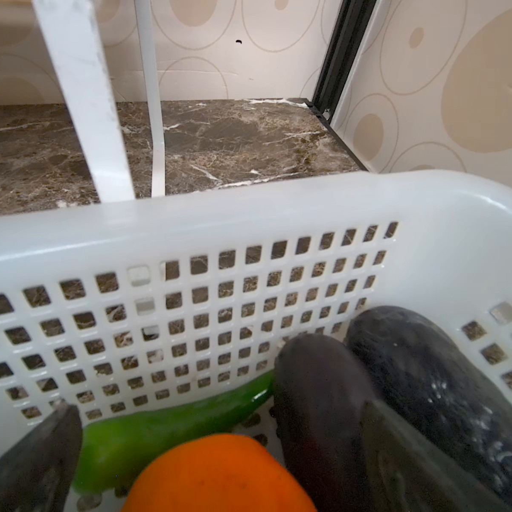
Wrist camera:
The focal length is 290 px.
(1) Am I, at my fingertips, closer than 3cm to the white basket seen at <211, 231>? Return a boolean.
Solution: false
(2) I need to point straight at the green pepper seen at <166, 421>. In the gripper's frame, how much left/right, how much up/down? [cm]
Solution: left by 2.3cm, then down by 3.4cm
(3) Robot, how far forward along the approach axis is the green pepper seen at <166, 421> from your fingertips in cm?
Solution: 2.2cm
